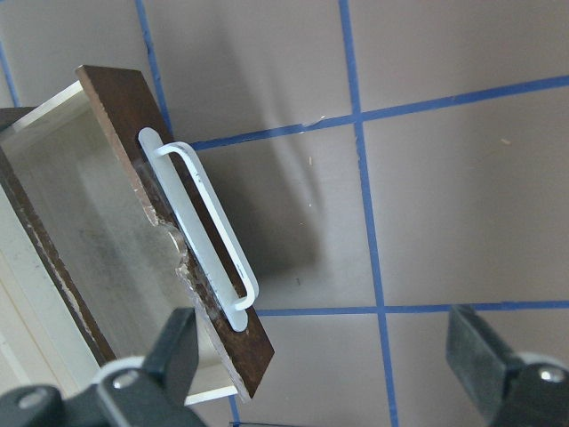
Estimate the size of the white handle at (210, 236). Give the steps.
True span ~ 16.0 cm
Endpoints: (166, 144), (245, 308)
Apparent span = sqrt((245 - 166)**2 + (308 - 144)**2) = 182 px
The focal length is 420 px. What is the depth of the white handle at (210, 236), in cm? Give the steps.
Depth = focal length * true span / apparent span = 420 * 16.0 / 182 = 36.9 cm
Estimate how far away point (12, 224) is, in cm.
34.8
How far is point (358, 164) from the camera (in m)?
0.468
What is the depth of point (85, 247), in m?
0.446
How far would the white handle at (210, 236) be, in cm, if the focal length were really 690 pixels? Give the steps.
Depth = focal length * true span / apparent span = 690 * 16.0 / 182 = 60.7 cm
